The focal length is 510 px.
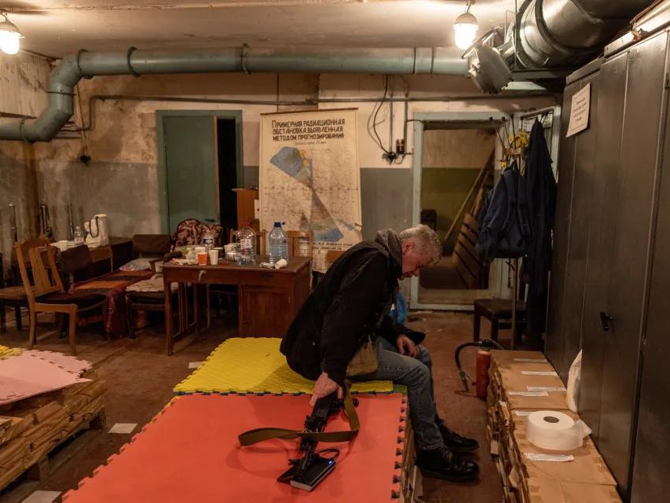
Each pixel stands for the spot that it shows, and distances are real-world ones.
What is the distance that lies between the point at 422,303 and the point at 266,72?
3.03m

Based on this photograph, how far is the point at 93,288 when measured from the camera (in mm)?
4866

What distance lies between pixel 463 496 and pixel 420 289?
4188 mm

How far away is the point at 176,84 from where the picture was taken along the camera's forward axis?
237 inches

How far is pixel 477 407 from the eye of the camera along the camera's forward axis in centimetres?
351

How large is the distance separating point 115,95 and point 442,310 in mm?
4606

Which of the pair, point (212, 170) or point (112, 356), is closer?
point (112, 356)

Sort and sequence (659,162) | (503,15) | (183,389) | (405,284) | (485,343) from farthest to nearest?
(405,284)
(503,15)
(485,343)
(183,389)
(659,162)

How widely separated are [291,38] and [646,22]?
3.72 metres

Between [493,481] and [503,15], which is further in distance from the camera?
[503,15]

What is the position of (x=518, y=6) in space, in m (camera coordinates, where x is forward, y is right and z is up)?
(3.80, 1.36, 1.81)

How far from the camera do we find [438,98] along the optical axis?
551cm

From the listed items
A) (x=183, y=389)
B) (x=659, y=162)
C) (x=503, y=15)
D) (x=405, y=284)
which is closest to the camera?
(x=659, y=162)

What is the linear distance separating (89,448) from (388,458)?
2006 millimetres

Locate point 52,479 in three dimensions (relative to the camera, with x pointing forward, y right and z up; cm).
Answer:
(272, -150, -121)

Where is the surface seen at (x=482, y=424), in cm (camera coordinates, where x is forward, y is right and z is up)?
(329, 94, -111)

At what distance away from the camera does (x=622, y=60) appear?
2.06m

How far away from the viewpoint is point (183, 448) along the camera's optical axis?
2024 mm

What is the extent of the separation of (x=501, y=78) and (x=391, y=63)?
1695 mm

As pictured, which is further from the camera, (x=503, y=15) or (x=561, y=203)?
(x=503, y=15)

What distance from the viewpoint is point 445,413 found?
342 cm

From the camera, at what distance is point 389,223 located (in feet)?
18.9

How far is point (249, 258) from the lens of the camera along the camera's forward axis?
14.2ft
